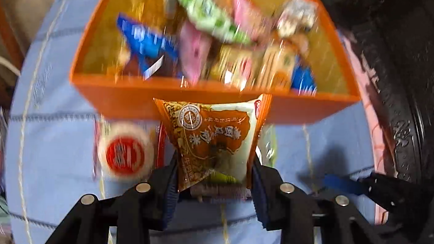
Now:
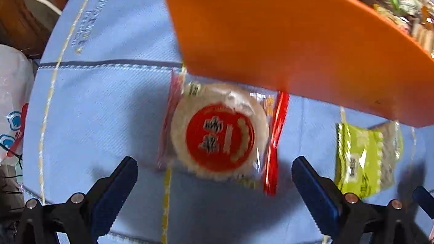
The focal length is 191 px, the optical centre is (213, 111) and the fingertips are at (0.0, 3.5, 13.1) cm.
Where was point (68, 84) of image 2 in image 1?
[33, 132]
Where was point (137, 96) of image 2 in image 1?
[78, 135]
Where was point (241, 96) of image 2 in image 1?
[133, 130]
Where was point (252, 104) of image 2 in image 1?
[140, 134]
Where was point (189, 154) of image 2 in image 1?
[109, 168]
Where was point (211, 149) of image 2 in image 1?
[120, 163]
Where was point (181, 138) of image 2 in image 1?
[103, 159]
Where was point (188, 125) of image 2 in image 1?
[105, 150]
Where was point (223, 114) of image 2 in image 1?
[124, 142]
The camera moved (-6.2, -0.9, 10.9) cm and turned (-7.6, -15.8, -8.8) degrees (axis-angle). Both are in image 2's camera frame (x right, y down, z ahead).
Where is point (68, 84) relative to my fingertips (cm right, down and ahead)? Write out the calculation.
Same point in image 1: (33, 132)
Lens distortion: too large to triangulate
Estimated depth ≈ 16.9 cm
Right of the camera ≈ -16.6 cm
Down from the camera ≈ -3.1 cm
Offset = (right, down, depth) - fingertips = (-16.6, -3.1, 16.9) - (0.0, 3.5, 13.1) = (-16.6, -6.6, 3.8) cm
Would the fingertips close on that exact spot? no
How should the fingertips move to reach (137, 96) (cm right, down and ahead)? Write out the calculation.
Same point in image 1: (78, 135)
Lens distortion: too large to triangulate
Estimated depth ≈ 16.6 cm
Right of the camera ≈ -7.1 cm
Down from the camera ≈ -1.4 cm
Offset = (right, down, depth) - fingertips = (-7.1, -1.4, 16.6) - (0.0, 3.5, 13.1) = (-7.1, -4.9, 3.5) cm
Would the fingertips close on that exact spot? no
